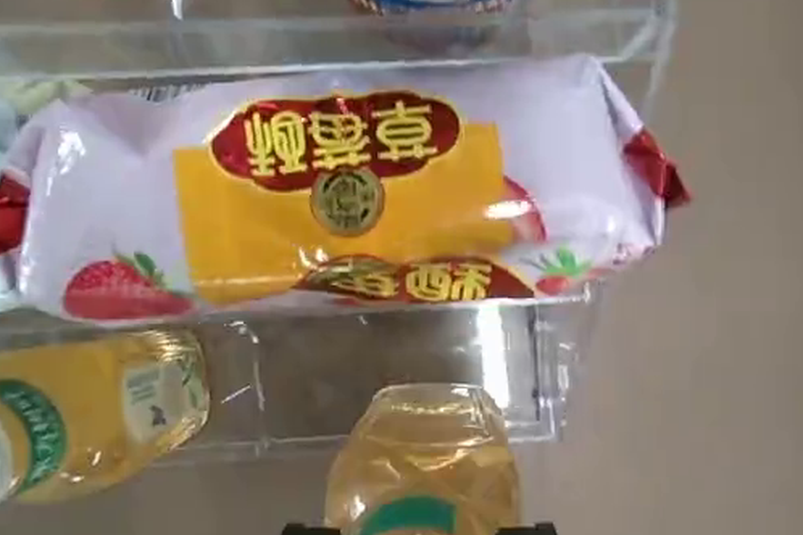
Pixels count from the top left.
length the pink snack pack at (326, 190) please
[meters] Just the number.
0.163
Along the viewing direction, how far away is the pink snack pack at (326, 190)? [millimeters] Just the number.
156
